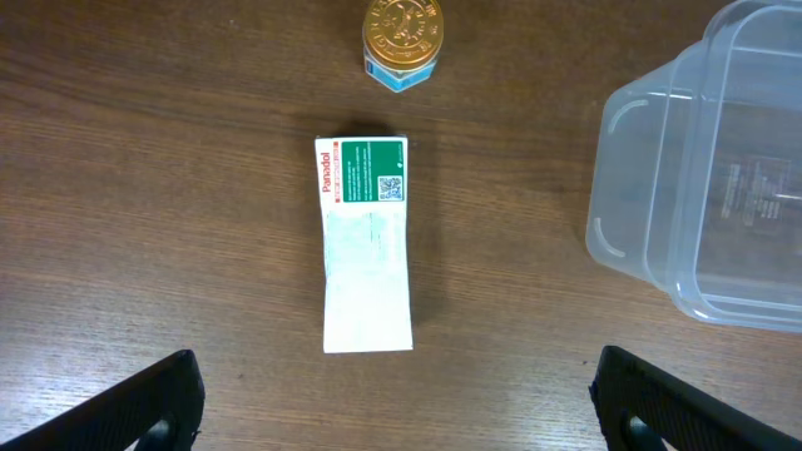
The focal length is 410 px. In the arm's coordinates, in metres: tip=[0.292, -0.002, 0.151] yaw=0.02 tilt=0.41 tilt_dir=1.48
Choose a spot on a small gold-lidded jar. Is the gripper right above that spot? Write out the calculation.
Small gold-lidded jar: pixel (402, 29)
Spot straight below the gripper: (389, 276)
Offset right in the picture ≈ 0.005 m
Offset up in the picture ≈ 0.126 m
Picture right, in the arm's axes = (cos(yaw), sin(yaw)) = (cos(0.02), sin(0.02)) = (1.000, 0.020)
Picture up, in the arm's axes = (-sin(yaw), cos(yaw)) = (-0.020, 1.000)
Move = offset right × picture right + offset up × picture up = 0.005 × (1.000, 0.020) + 0.126 × (-0.020, 1.000) = (0.002, 0.126) m
Goal = tip + move = (0.292, -0.002) + (0.002, 0.126) = (0.294, 0.124) m
Length of the move = √(0.002² + 0.126²) = 0.126 m
Lined up (within 0.02 m)? 0.126 ≥ 0.02, so no
